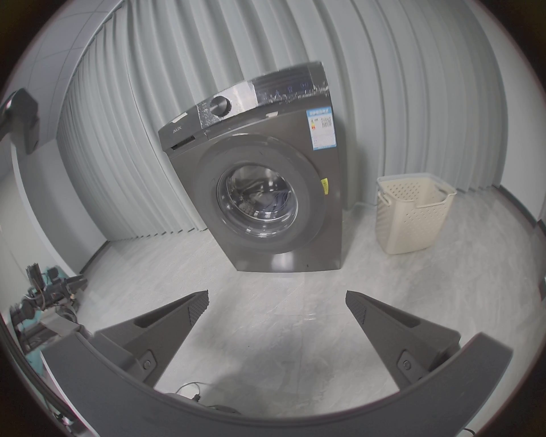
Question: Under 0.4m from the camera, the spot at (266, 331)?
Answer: No.

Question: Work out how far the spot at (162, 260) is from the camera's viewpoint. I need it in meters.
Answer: 1.199m.

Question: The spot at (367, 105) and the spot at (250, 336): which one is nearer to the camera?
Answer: The spot at (250, 336).

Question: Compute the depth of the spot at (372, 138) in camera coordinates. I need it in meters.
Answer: 0.769m.

